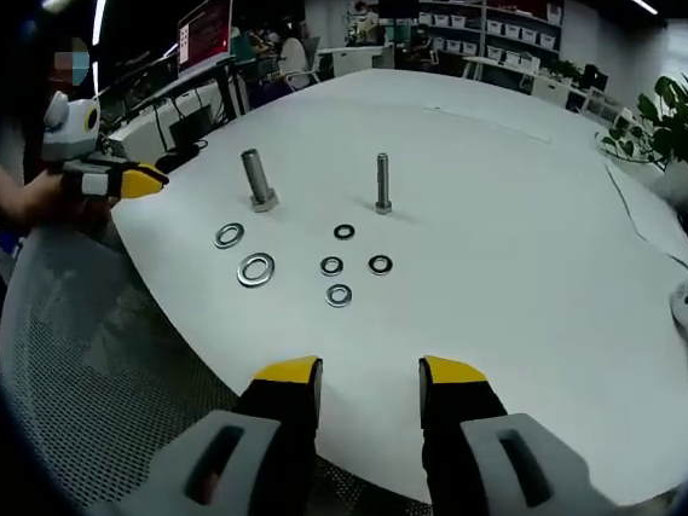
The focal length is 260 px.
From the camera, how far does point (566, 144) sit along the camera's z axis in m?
0.348

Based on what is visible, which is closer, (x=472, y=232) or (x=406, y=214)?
(x=472, y=232)

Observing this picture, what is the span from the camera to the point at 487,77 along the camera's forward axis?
9.950 feet

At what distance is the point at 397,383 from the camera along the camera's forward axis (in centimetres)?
14.3

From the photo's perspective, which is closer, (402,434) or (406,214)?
(402,434)

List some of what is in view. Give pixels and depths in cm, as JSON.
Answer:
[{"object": "thick stud", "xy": [255, 179], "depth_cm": 25.0}, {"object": "thin stud", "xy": [382, 183], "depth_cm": 22.5}]

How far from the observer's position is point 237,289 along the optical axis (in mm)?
206

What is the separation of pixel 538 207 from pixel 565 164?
0.194 m

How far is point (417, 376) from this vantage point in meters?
0.144

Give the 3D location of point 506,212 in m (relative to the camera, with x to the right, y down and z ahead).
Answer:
(0.173, -0.048, 0.231)

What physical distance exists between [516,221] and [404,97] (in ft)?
1.619

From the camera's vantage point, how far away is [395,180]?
0.930 feet

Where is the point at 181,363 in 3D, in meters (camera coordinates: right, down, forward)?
(-0.133, 0.087, 0.164)

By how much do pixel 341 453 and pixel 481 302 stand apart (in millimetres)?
144

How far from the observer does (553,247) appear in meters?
0.191

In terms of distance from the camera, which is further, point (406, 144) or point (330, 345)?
point (406, 144)

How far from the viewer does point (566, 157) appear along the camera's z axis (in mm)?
310

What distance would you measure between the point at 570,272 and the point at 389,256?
0.179m
